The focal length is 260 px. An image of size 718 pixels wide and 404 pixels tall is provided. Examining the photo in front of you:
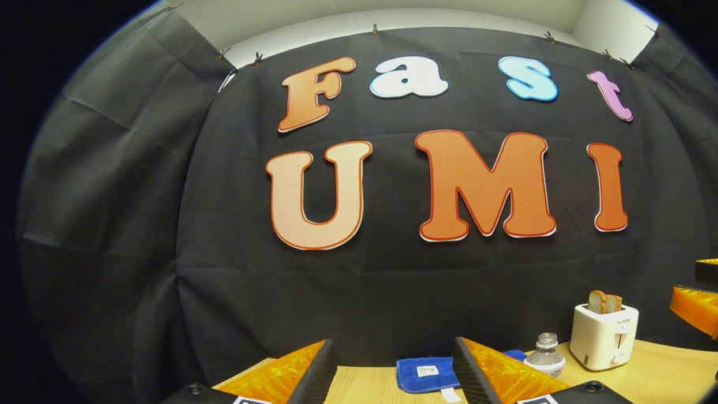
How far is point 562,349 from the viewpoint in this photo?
40.2cm

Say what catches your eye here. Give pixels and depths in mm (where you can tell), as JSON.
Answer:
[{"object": "white toaster", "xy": [603, 334]}, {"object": "folded blue towel", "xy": [424, 374], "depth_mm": 446}, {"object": "small water bottle", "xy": [545, 354]}]

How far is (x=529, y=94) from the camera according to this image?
560 mm

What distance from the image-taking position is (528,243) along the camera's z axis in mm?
499

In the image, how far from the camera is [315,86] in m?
0.764

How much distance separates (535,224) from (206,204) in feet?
3.022

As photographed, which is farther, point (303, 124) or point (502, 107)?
point (303, 124)

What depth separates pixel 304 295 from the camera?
2.034 ft

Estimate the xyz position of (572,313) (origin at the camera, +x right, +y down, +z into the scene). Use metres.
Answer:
(0.570, 0.320, 0.430)

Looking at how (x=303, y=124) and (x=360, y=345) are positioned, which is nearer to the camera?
(x=360, y=345)

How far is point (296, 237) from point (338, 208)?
5.80 inches

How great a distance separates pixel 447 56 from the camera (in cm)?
67.0

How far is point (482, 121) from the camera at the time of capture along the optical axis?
58.7 centimetres

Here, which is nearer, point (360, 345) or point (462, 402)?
point (462, 402)

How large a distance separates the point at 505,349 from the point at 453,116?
731 mm

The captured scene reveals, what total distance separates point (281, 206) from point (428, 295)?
474 mm

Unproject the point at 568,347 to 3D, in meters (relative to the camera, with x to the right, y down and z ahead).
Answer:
(0.576, 0.438, 0.400)

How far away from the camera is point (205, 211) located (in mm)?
685
